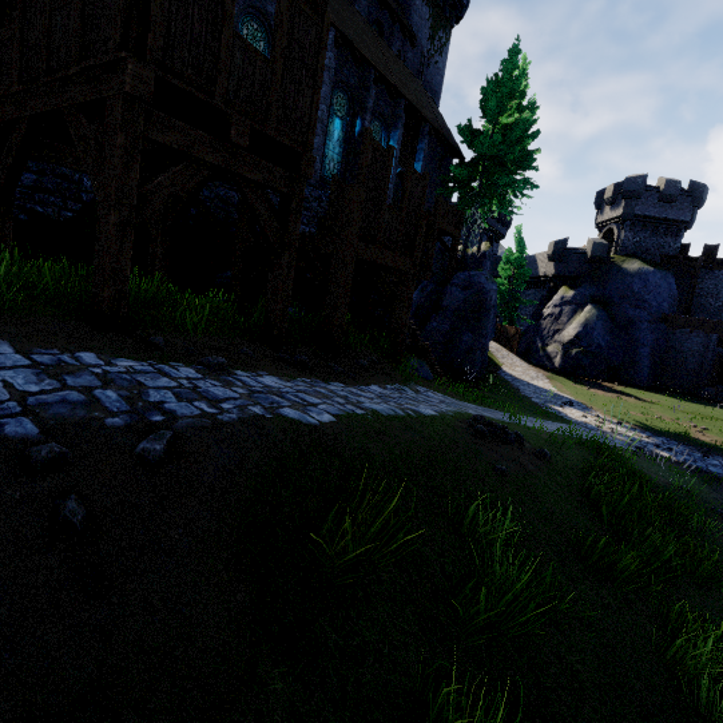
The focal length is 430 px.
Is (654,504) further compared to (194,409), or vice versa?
(654,504)

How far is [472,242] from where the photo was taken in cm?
5348

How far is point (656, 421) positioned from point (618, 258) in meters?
22.2

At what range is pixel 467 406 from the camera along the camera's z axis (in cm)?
1069

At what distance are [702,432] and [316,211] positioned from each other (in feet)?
67.3

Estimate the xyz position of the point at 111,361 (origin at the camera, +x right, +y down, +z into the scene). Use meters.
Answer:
(-2.39, 0.00, 4.02)

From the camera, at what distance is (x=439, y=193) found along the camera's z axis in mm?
26375

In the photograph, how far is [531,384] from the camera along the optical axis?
27.0 m

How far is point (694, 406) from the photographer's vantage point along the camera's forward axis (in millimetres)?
27128

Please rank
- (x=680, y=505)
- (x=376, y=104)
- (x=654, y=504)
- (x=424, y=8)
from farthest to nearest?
(x=424, y=8), (x=376, y=104), (x=680, y=505), (x=654, y=504)

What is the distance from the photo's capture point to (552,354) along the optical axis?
120 ft

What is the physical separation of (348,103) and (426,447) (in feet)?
59.5

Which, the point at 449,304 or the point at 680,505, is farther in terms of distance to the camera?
the point at 449,304

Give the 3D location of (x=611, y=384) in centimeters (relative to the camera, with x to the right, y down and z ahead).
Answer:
(1831, 163, 3208)

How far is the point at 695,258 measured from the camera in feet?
120

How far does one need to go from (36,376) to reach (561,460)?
314 inches

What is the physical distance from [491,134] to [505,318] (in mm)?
18742

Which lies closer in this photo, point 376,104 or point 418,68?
point 376,104

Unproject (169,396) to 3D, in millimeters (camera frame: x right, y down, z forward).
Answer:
(-1667, 298, 3664)

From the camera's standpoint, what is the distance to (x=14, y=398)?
2.86 metres

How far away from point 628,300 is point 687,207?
10.5 m

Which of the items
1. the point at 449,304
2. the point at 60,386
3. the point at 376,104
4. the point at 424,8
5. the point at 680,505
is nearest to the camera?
the point at 60,386

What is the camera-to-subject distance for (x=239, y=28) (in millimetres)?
13220
